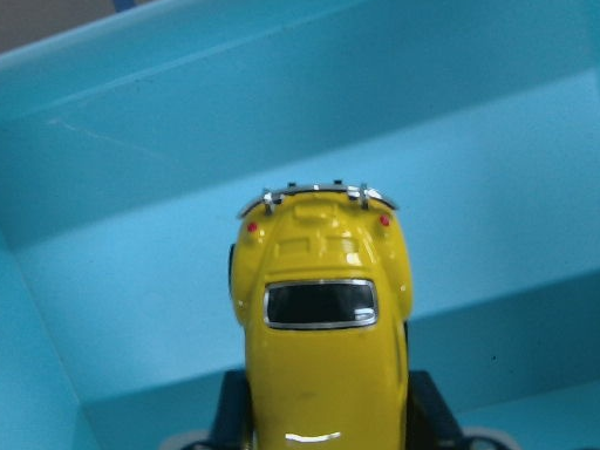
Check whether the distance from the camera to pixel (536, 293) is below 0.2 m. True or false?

False.

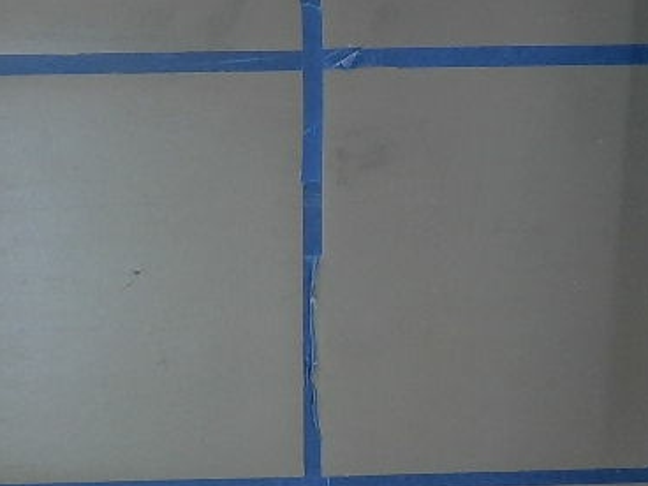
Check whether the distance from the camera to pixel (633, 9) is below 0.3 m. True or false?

False.

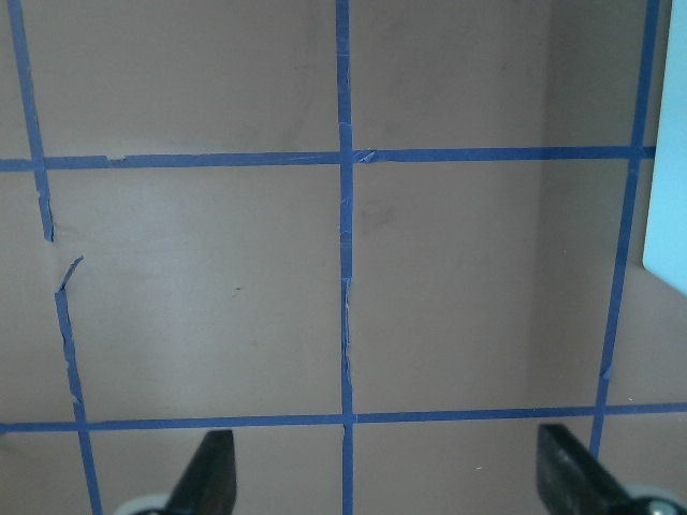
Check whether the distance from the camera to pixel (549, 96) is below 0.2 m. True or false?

False.

